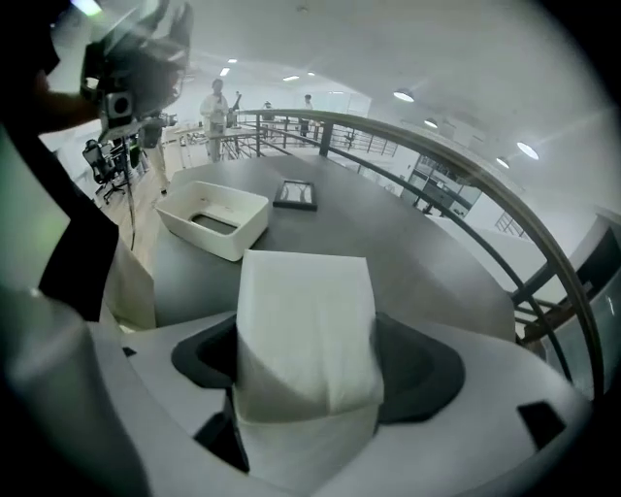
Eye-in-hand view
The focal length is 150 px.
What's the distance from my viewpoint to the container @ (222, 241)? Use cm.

approximately 20.4 centimeters

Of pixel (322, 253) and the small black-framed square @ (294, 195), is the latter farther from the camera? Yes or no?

yes

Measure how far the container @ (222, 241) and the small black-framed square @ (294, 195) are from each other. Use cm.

approximately 25.8 centimeters

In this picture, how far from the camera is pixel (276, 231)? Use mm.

approximately 309 millimeters

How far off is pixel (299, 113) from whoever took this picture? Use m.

approximately 0.975 meters

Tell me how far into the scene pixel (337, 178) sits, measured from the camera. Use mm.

approximately 592 millimeters

